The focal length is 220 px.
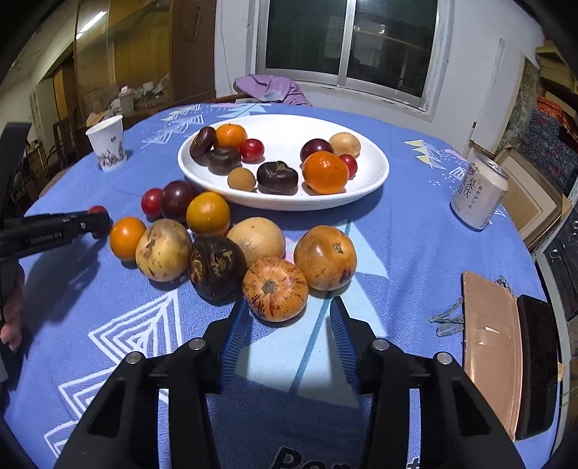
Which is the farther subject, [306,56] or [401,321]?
[306,56]

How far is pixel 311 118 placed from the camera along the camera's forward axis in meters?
0.328

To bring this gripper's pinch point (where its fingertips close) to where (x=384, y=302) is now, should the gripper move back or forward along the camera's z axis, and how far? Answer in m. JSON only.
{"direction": "forward", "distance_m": 0.023}

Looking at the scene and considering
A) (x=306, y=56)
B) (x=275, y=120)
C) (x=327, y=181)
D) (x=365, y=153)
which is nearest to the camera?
(x=327, y=181)

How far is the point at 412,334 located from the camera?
131 millimetres

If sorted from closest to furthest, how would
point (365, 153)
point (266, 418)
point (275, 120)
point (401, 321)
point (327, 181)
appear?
1. point (266, 418)
2. point (401, 321)
3. point (327, 181)
4. point (365, 153)
5. point (275, 120)

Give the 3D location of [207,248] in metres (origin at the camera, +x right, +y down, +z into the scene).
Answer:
(-0.051, 0.001, 0.130)

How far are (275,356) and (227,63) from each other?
1.559 metres

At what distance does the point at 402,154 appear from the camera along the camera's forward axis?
0.346m

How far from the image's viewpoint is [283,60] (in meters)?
1.068

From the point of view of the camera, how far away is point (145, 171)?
261 mm

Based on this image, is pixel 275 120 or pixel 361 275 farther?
pixel 275 120

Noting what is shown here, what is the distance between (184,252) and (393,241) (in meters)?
0.179

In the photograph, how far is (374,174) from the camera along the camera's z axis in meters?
0.235

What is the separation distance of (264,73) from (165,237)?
1534 millimetres

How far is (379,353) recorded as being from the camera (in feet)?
0.231

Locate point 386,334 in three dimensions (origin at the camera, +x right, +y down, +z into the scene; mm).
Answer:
(66, 60, 133)

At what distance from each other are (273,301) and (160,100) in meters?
1.386

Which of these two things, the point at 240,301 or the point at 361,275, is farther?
the point at 361,275

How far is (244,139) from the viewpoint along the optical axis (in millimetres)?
255

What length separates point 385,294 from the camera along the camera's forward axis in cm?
15.6

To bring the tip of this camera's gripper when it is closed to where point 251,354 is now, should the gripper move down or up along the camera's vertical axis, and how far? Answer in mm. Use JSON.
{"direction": "down", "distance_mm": 29}

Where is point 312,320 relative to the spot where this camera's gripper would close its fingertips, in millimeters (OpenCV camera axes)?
(13, 13, 12)

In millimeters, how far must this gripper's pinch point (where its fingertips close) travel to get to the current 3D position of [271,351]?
31

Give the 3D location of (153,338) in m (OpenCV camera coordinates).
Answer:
(-0.092, 0.063, 0.120)

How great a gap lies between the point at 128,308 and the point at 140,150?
330mm

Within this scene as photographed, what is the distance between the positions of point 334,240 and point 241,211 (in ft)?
0.333
